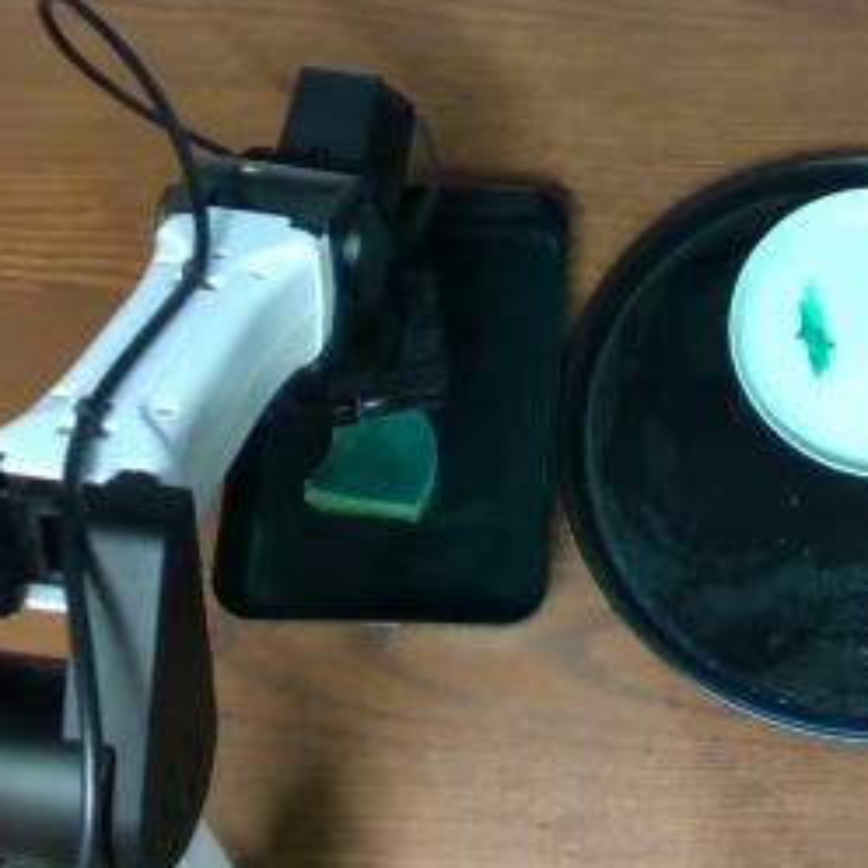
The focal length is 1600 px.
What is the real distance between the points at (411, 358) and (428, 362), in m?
0.009
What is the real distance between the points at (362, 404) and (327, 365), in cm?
6.1
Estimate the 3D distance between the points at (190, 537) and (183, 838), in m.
0.102
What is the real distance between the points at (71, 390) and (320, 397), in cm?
29.3
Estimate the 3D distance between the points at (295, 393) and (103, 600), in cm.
36.0
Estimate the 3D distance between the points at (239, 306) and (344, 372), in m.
0.202
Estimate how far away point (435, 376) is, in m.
0.816
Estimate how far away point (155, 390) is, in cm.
52.1
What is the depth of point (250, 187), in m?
0.644
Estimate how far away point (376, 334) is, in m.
0.765
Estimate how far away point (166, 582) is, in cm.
45.7
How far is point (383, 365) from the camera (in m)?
0.805
